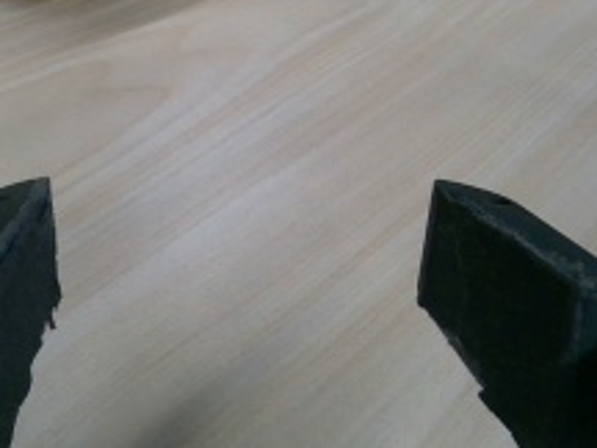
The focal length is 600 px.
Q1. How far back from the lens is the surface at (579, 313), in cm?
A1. Roughly 7.7 centimeters.

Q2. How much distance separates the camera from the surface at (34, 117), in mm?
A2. I'd estimate 179 millimeters.

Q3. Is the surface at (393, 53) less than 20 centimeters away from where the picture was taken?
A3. No

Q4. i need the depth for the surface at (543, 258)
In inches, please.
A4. The camera is 3.2 inches from the surface at (543, 258).

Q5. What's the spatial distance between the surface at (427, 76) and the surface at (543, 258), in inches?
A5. I'd say 7.2 inches.

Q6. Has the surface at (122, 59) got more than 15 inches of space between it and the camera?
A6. No

